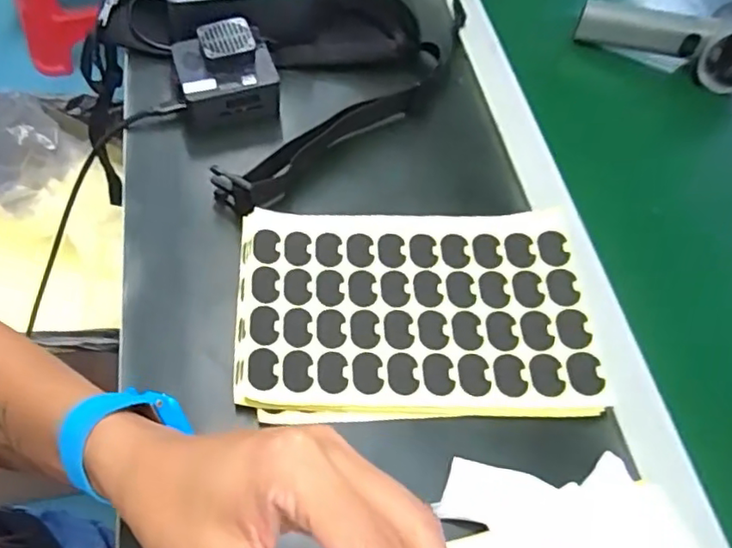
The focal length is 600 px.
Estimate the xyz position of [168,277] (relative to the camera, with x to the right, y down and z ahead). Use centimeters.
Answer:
(-14.4, 0.2, 41.8)

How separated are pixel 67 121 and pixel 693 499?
0.86 meters

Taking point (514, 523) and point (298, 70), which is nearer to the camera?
point (514, 523)

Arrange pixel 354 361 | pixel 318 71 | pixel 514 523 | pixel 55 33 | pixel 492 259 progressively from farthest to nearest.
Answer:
pixel 55 33
pixel 318 71
pixel 492 259
pixel 354 361
pixel 514 523

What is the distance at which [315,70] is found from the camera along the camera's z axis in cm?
56.5

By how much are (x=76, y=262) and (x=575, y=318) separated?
650 millimetres

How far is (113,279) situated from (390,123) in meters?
0.48

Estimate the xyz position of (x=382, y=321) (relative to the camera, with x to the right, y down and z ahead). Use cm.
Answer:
(0.9, 3.3, 40.4)

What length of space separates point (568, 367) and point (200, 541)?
0.924ft

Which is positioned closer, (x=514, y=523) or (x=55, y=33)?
(x=514, y=523)

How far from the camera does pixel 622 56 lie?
63.3 cm

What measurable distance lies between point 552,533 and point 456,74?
0.39 meters

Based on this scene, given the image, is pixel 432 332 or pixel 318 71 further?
pixel 318 71

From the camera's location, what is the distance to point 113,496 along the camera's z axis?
0.661ft

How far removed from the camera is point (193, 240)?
0.45 m

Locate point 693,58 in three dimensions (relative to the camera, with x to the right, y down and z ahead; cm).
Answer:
(27.7, -18.1, 61.6)

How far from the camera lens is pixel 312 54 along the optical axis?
1.885 ft

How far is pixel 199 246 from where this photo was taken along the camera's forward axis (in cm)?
44.3

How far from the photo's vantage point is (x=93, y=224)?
777 millimetres

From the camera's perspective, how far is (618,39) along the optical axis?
622 millimetres

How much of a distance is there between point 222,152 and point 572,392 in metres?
0.32

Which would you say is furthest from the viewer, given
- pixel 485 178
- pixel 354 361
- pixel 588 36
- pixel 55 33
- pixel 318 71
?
pixel 55 33

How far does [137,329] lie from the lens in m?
0.40
